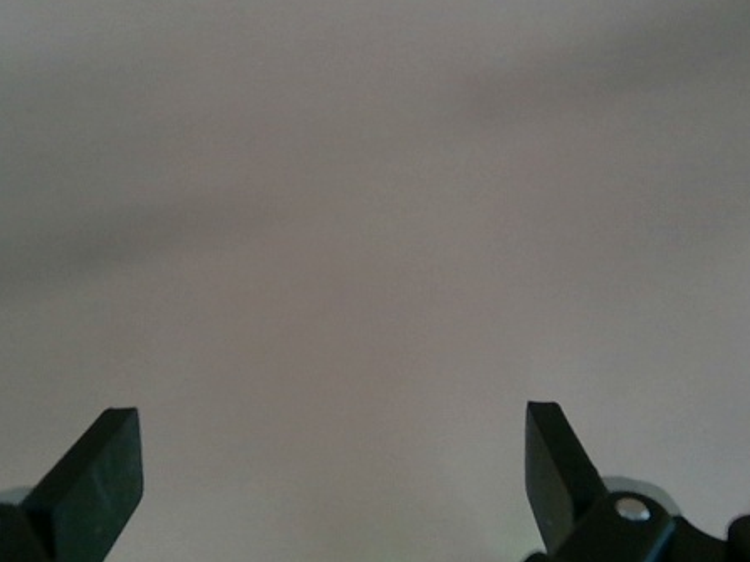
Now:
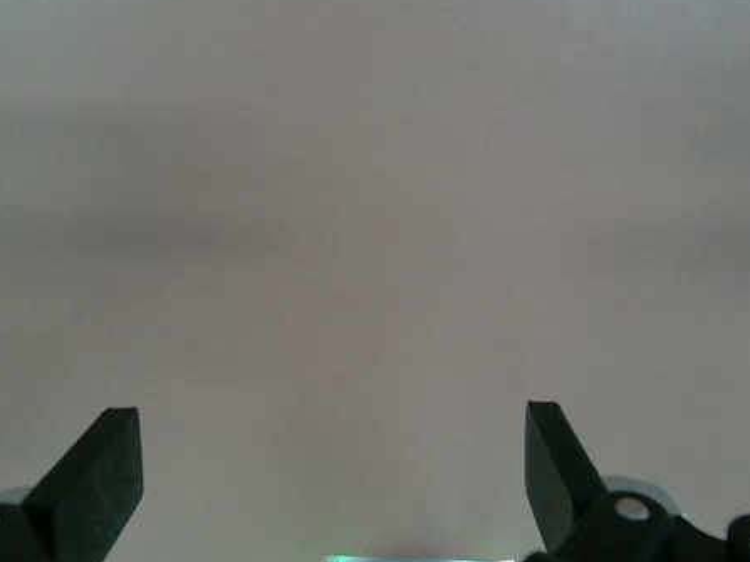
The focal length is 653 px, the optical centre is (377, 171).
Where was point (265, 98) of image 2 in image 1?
[173, 200]
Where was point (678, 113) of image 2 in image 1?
[628, 85]
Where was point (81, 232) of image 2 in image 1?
[5, 405]
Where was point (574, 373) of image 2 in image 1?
[580, 368]
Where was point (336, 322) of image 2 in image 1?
[324, 402]
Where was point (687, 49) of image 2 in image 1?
[624, 16]
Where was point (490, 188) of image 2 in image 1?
[451, 220]
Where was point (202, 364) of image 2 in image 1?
[192, 489]
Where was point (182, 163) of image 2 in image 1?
[98, 298]
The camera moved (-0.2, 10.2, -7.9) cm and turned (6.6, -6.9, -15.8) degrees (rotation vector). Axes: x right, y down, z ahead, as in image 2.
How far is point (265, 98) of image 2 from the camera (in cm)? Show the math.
Same point in image 1: (173, 200)
Lens distortion: small
Corrected for the turn = (173, 200) rotated by (-6.6, 6.9, 15.8) degrees = (244, 228)
Parallax in y = 228 - 98 = 130 px
Pixels from centre = 228 - 171 = 57 px
Depth = (focal length * move down - pixels from centre * move ahead) / parallax = (653 * 10.2 - 57 * (-7.9)) / 130 = (6660.6 - (-450.3)) / 130 = 7110.9 / 130 = 54.7 cm
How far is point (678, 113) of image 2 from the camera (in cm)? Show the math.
Same point in image 1: (628, 85)
Lens distortion: small
Corrected for the turn = (628, 85) rotated by (-6.6, 6.9, 15.8) degrees = (726, 244)
Parallax in y = 244 - 113 = 131 px
Pixels from centre = 244 - 171 = 73 px
Depth = (focal length * move down - pixels from centre * move ahead) / parallax = (653 * 10.2 - 73 * (-7.9)) / 131 = (6660.6 - (-576.7)) / 131 = 7237.3 / 131 = 55.2 cm
